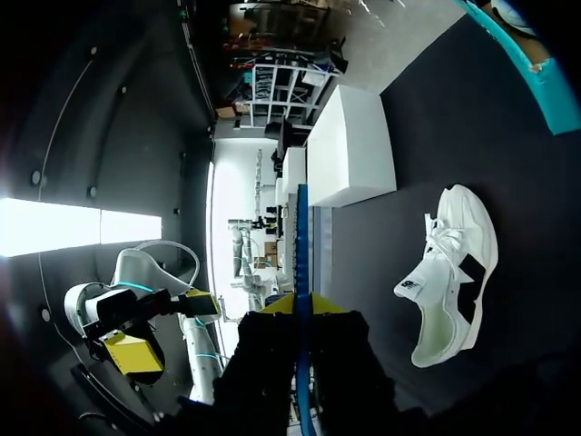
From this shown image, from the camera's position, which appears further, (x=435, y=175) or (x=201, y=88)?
(x=201, y=88)

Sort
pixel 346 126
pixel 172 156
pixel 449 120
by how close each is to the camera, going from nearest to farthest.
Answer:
1. pixel 449 120
2. pixel 346 126
3. pixel 172 156

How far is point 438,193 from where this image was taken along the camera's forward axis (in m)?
0.308

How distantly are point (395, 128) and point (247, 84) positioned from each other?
3479 millimetres

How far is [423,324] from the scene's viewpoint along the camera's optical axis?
23.8cm

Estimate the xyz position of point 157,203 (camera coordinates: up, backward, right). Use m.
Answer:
(0.406, -3.083, -3.038)

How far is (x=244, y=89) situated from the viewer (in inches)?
111.50

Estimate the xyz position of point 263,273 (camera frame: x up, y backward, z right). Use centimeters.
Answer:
(-120.8, -440.1, -97.0)

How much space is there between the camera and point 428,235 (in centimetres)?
23.4

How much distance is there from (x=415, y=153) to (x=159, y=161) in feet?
14.076

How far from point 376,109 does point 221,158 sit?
16.314 feet

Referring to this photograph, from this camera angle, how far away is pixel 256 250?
4.328 meters

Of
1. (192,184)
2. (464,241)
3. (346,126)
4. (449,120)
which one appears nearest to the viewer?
(464,241)

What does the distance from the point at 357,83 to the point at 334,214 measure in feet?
7.130

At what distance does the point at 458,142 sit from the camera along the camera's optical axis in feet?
0.779

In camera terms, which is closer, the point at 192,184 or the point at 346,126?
the point at 346,126

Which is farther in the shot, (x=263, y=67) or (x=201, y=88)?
(x=201, y=88)

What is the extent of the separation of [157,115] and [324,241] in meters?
3.979

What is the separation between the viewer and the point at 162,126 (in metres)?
2.732

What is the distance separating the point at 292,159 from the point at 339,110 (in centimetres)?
108.6

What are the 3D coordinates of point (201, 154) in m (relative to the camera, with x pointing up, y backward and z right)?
(1.810, -4.280, -2.693)

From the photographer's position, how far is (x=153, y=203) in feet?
9.669

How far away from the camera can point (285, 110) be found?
3.962 m
